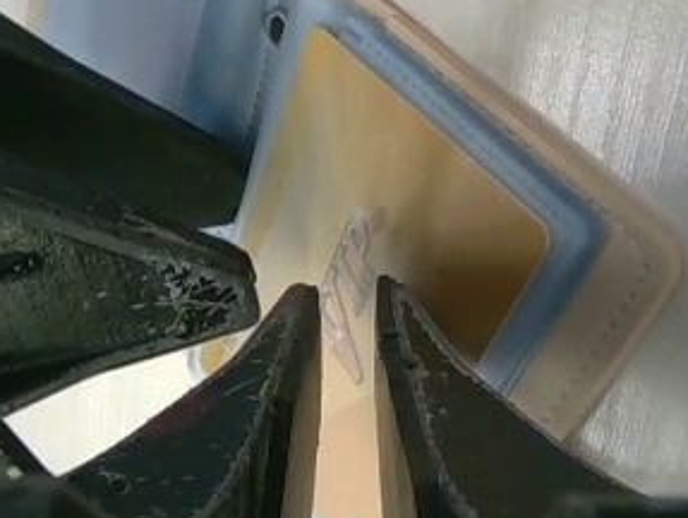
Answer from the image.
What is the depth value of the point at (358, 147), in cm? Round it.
Close to 15 cm.

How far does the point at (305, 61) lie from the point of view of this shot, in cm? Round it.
The camera is 16 cm from the point at (305, 61).

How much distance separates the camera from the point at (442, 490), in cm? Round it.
About 7 cm.

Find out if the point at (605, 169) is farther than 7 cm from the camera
yes

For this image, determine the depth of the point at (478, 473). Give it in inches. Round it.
It's about 3 in away.

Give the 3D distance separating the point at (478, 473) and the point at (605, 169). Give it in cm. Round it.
Roughly 6 cm in a straight line.

